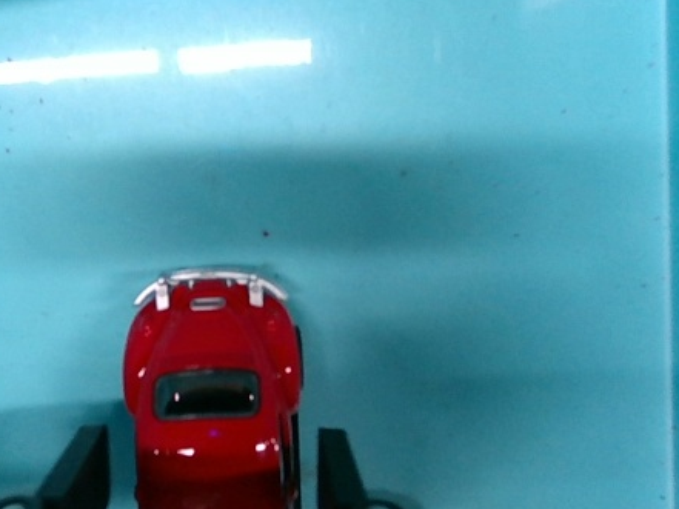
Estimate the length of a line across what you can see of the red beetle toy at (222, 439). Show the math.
Real size ≈ 3.9 cm
Edges: (136, 440), (298, 439)
Apparent size = √((298 − 136)² + (440 − 439)²) = 162 px
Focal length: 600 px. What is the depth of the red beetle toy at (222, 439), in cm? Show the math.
Distance from the camera = focal length × real size / apparent size = 600 × 3.9 / 162 = 14.4 cm
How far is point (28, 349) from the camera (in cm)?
16.9
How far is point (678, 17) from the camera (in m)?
0.15
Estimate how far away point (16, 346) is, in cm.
16.9
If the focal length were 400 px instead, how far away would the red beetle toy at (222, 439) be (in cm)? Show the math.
Distance from the camera = focal length × real size / apparent size = 400 × 3.9 / 162 = 9.6 cm
